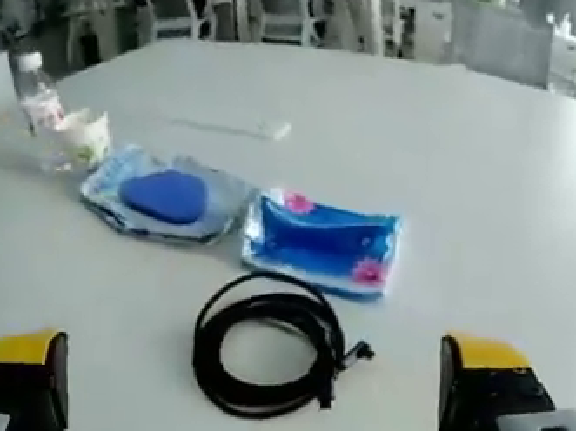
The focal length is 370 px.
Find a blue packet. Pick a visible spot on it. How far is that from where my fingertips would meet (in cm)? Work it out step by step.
Where the fingertips would meet: at (276, 327), depth ≈ 12.8 cm
Blue packet: at (324, 245), depth ≈ 32.1 cm
Ahead = object depth - fingertip depth = 32.1 - 12.8 = 19.3 cm
Right of the fingertips ≈ 5.9 cm
Down from the fingertips ≈ 0.6 cm
Distance = sqrt(ahead^2 + right^2 + down^2) = sqrt(19.3^2 + 5.9^2 + 0.6^2) = 20.2 cm
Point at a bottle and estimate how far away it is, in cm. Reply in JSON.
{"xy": [35, 101], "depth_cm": 42.4}
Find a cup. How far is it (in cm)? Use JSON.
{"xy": [84, 136], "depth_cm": 42.7}
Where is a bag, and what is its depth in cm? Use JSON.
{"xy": [117, 186], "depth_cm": 42.8}
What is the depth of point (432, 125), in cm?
55.3
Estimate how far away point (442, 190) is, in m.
0.40
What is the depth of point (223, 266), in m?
0.33
